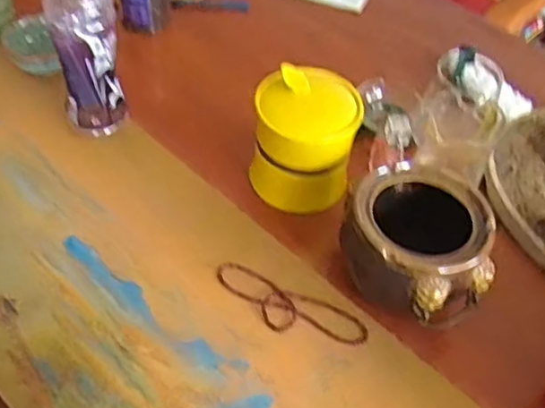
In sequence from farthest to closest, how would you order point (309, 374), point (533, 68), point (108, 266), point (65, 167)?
point (533, 68) > point (65, 167) > point (108, 266) > point (309, 374)

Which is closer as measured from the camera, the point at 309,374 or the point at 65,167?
the point at 309,374

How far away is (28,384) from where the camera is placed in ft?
1.76

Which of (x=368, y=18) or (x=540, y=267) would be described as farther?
(x=368, y=18)

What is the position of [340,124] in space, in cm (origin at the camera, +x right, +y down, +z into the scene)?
(6.7, -7.9, 62.7)

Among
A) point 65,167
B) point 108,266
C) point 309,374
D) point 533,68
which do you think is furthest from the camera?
point 533,68

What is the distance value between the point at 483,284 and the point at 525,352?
0.379ft

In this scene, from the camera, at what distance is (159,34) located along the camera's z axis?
0.89 m

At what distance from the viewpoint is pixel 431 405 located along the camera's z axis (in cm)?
55.1

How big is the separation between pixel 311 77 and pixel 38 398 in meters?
0.39

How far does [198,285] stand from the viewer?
24.11 inches

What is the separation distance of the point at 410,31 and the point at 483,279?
0.47m

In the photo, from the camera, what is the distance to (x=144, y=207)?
0.67m

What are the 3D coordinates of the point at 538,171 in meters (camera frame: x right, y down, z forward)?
(0.296, -0.037, 0.711)

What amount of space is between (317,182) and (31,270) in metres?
0.30

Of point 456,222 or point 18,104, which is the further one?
point 18,104

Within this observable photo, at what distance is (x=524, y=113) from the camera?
0.77 meters

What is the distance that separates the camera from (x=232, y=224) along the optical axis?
0.67m

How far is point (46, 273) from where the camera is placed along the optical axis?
24.01 inches

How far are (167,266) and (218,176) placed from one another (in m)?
0.20

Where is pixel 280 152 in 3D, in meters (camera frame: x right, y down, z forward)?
(0.007, -0.052, 0.635)

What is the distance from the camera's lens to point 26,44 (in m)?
0.78

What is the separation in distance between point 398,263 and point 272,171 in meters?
0.20
